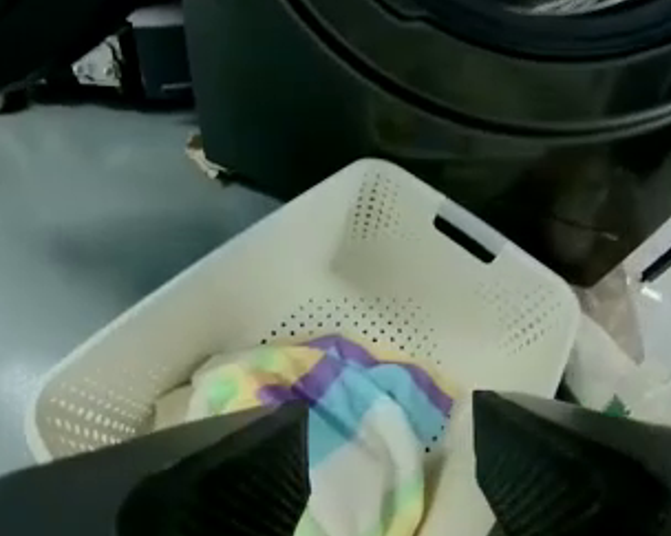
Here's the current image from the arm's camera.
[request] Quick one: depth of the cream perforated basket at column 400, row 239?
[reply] about 354 mm
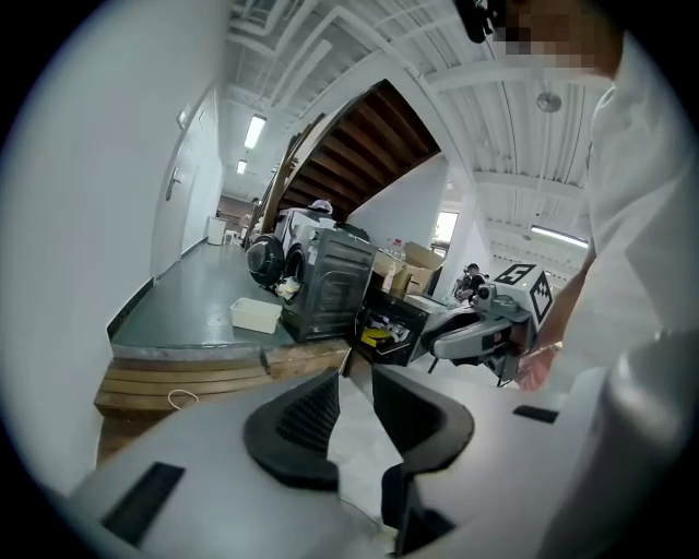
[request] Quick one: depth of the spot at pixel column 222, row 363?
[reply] about 827 mm
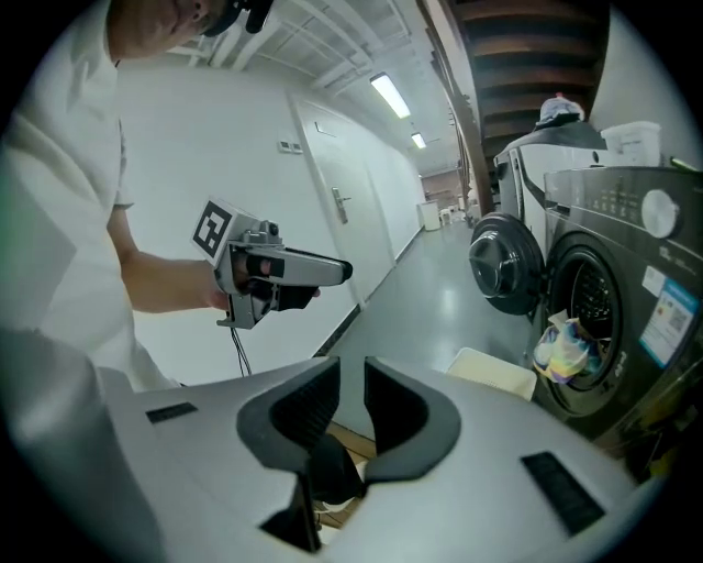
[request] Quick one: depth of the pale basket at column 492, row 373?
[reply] about 555 mm
